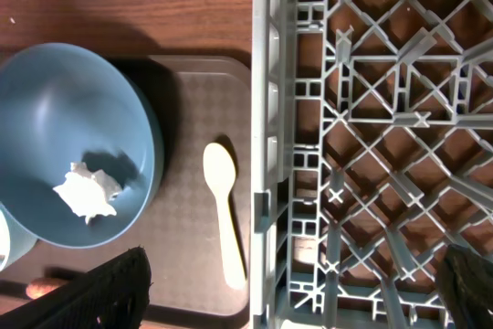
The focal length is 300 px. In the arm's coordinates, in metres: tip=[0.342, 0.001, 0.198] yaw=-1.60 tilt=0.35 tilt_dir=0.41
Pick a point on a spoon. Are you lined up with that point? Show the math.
Spoon: pixel (217, 161)
Where the gripper would land: (321, 178)
Gap right in the image ≈ -0.106 m
Gap up in the image ≈ 0.014 m
Image right, in the arm's axes = (cos(yaw), sin(yaw)) = (cos(-1.60), sin(-1.60)) = (-0.029, -1.000)
Image up, in the arm's axes = (-sin(yaw), cos(yaw)) = (1.000, -0.029)
Move = gap right * image right + gap up * image up = -0.106 * (-0.029, -1.000) + 0.014 * (1.000, -0.029) = (0.017, 0.106) m
Target = tip + move = (0.342, 0.001) + (0.017, 0.106) = (0.359, 0.107) m
Length of the move = sqrt(0.017^2 + 0.106^2) = 0.107 m
Lined up (within 0.02 m)? 0.107 >= 0.02, so no
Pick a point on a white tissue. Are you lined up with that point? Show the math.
White tissue: pixel (88, 190)
Where the gripper would land: (321, 178)
Gap right in the image ≈ -0.241 m
Gap up in the image ≈ -0.017 m
Image right, in the arm's axes = (cos(yaw), sin(yaw)) = (cos(-1.60), sin(-1.60)) = (-0.029, -1.000)
Image up, in the arm's axes = (-sin(yaw), cos(yaw)) = (1.000, -0.029)
Move = gap right * image right + gap up * image up = -0.241 * (-0.029, -1.000) + (-0.017) * (1.000, -0.029) = (-0.010, 0.241) m
Target = tip + move = (0.342, 0.001) + (-0.010, 0.241) = (0.332, 0.242) m
Length of the move = sqrt((-0.010)^2 + 0.241^2) = 0.241 m
Lined up (within 0.02 m)? 0.241 >= 0.02, so no
